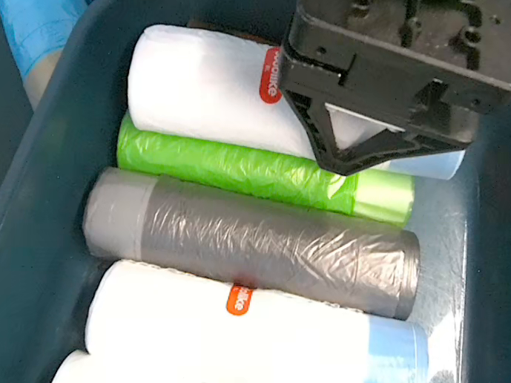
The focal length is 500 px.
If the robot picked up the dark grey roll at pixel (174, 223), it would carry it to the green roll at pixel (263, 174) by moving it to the right in the frame.
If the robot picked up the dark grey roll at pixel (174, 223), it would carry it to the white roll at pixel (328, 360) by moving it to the right in the frame.
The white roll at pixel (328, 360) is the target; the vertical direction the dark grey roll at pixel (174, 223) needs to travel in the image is down.
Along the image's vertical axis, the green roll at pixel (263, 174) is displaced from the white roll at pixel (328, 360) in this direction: up.
